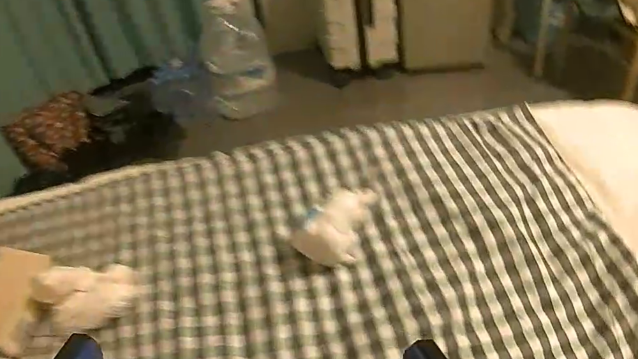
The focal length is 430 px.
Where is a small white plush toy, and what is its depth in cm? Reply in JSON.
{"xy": [325, 238], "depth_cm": 31.0}
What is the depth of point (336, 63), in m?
1.47
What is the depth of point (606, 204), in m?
0.29
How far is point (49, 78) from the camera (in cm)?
156.7
